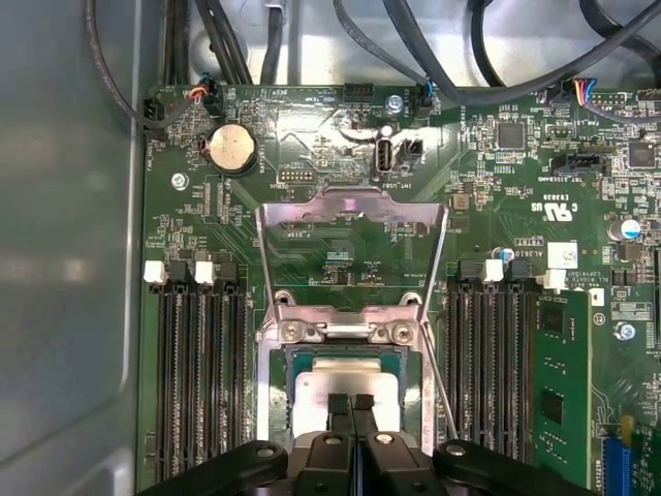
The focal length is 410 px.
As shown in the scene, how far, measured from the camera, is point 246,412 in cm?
17.5

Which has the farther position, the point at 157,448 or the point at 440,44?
the point at 440,44

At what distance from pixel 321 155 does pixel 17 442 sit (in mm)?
144

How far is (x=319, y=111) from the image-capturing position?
0.597 feet

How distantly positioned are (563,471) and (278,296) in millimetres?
129

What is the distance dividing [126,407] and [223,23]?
179 millimetres

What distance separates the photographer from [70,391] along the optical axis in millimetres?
136

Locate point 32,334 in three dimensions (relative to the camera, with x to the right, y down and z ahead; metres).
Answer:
(-0.086, 0.024, 0.118)

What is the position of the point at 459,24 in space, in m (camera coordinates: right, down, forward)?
(0.063, -0.110, 0.196)

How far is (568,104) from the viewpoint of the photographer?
0.18 meters

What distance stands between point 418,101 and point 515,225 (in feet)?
0.22

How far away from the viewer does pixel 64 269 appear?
0.433 feet

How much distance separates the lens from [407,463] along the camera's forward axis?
0.10m

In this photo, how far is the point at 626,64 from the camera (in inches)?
7.58

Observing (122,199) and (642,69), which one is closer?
(122,199)

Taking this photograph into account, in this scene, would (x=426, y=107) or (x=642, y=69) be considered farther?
(x=642, y=69)

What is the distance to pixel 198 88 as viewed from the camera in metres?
0.16
